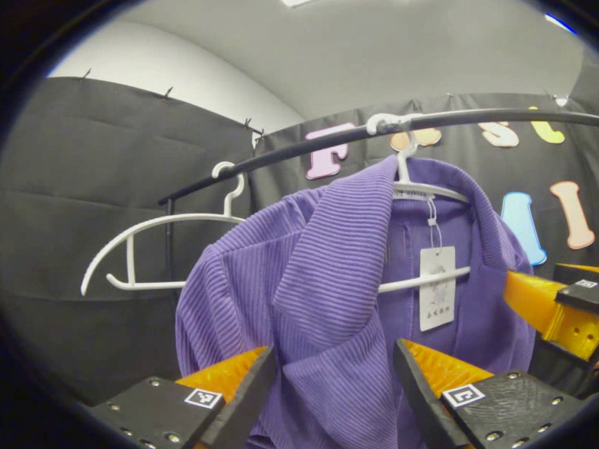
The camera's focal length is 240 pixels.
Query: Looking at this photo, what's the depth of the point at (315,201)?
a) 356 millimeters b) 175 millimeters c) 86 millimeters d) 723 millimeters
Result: b)
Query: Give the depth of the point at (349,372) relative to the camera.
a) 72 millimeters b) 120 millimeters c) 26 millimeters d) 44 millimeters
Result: b)
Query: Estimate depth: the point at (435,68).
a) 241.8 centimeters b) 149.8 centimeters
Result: b)
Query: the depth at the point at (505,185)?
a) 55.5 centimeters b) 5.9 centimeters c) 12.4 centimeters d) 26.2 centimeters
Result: a)
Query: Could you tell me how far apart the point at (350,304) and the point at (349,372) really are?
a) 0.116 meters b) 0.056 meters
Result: b)
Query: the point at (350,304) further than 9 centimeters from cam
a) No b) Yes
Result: b)
